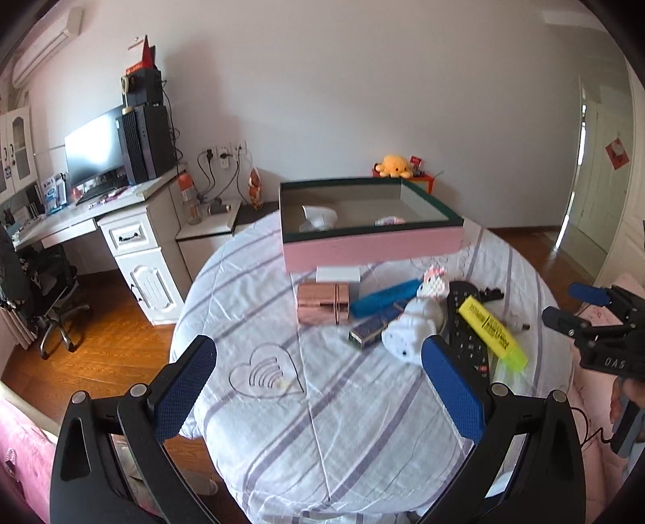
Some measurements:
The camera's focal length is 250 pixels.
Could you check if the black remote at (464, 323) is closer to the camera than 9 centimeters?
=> no
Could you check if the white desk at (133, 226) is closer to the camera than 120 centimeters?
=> yes
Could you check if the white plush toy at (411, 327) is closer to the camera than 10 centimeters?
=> no
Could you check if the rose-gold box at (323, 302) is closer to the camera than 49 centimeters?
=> yes
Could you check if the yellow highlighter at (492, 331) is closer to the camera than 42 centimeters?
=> yes
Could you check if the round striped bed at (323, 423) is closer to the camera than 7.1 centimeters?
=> no
